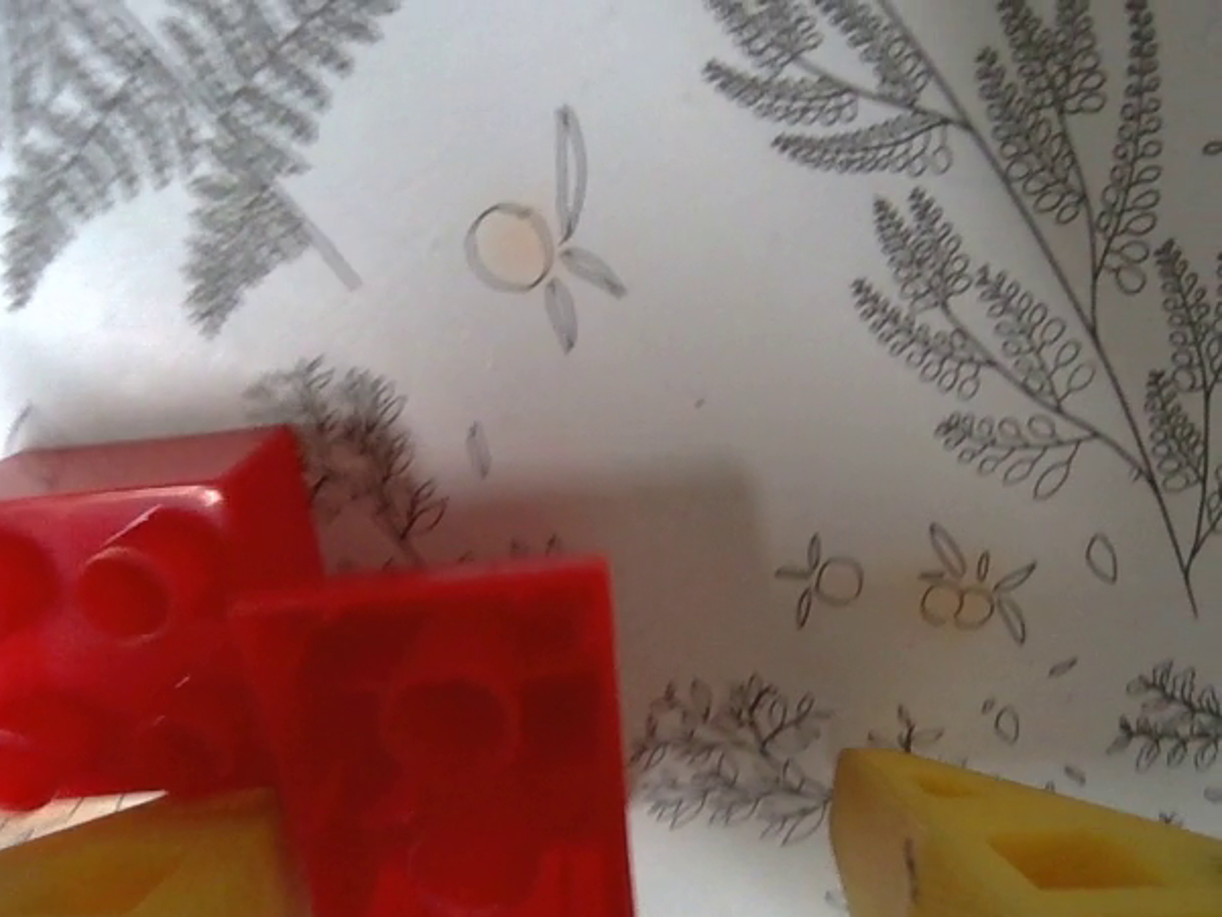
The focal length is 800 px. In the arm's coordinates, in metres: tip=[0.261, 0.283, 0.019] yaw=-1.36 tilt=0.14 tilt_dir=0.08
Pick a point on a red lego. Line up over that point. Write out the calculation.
Red lego: pixel (438, 706)
Spot straight below the gripper: (587, 789)
Offset right in the image ~ -0.013 m
Offset up in the image ~ 0.024 m
Image right, in the arm's axes = (cos(yaw), sin(yaw)) = (cos(-1.36), sin(-1.36)) = (0.209, -0.978)
Image up, in the arm's axes = (-sin(yaw), cos(yaw)) = (0.978, 0.209)
Move = offset right * image right + offset up * image up = -0.013 * (0.209, -0.978) + 0.024 * (0.978, 0.209) = (0.021, 0.018) m
Goal = tip + move = (0.261, 0.283) + (0.021, 0.018) = (0.282, 0.301) m
Distance to move = sqrt(0.021**2 + 0.018**2) = 0.028 m
Lined up before moving (within 0.02 m)? 0.028 >= 0.02, so no
